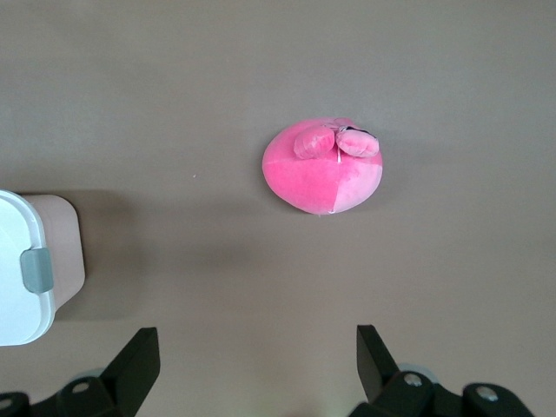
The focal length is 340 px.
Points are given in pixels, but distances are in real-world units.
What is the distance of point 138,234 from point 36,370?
0.370 m

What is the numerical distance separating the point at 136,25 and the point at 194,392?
70.0 cm

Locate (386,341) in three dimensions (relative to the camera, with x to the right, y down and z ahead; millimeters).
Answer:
(208, 259, 656)

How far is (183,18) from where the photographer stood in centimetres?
56.4

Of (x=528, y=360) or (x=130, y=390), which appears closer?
(x=130, y=390)

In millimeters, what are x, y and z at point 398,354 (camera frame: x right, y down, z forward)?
(234, 285, 660)

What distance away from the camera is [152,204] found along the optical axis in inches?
24.35

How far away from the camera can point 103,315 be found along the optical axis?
658 mm

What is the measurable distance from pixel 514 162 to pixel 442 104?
16.8cm

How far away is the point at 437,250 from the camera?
0.624m

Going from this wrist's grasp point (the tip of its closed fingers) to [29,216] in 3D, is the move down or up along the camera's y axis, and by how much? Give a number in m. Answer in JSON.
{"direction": "up", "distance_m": 0.050}

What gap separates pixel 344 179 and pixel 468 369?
0.503 meters

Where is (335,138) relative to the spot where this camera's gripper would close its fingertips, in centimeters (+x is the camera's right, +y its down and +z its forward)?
(8.2, -15.2, 26.9)

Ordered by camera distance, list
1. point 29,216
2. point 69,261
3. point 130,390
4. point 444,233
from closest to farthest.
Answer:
1. point 130,390
2. point 29,216
3. point 69,261
4. point 444,233

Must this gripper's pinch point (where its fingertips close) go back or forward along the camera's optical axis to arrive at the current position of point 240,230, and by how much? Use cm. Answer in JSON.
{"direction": "forward", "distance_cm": 46.1}

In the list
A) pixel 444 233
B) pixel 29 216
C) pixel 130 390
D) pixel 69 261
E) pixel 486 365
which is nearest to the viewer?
pixel 130 390

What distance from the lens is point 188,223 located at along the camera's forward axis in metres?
0.623

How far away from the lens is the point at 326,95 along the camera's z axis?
582 millimetres

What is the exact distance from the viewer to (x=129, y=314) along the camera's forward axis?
65.6 cm

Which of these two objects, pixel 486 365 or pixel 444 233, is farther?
pixel 486 365

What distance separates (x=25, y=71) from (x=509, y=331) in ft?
3.327

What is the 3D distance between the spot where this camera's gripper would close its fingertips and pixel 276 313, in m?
0.506

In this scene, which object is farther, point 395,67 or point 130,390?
point 395,67

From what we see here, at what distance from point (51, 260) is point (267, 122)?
407 mm

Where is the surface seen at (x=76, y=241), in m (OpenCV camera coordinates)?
(-0.365, 0.056, 0.597)

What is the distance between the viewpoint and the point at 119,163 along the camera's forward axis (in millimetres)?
607

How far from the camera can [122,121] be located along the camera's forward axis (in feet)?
1.949
